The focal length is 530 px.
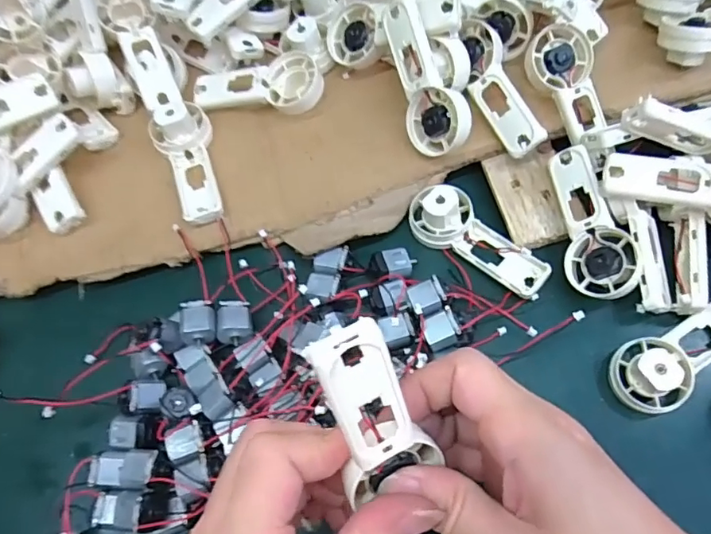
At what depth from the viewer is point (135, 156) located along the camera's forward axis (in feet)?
1.237

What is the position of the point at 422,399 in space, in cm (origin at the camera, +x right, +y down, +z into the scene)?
(2.7, 5.3, 20.8)

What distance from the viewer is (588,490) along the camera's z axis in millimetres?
168

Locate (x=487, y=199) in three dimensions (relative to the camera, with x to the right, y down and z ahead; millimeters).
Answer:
(85, -44, 337)

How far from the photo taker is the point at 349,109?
14.55 inches

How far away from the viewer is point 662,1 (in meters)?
0.336

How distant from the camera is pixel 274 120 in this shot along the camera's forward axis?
0.379m

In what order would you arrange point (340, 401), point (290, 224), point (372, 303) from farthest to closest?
point (290, 224) → point (372, 303) → point (340, 401)

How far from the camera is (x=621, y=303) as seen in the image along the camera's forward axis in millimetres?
298

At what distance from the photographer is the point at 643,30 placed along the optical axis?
1.159 feet

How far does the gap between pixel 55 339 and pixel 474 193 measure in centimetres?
28.3

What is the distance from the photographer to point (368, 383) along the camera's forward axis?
0.570 feet

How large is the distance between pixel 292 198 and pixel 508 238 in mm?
142

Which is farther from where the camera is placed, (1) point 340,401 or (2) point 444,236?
(2) point 444,236

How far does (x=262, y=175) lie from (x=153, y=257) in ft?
0.289

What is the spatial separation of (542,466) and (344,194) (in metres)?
0.219

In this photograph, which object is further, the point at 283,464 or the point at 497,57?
the point at 497,57

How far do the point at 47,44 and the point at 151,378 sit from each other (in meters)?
0.240

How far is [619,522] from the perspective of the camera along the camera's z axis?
16.2 centimetres

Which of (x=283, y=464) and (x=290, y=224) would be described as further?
(x=290, y=224)

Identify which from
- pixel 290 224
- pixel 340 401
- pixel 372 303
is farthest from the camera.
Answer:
pixel 290 224

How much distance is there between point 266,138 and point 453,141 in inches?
5.28

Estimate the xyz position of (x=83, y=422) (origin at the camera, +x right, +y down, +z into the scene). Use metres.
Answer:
(-0.157, 0.090, 0.311)
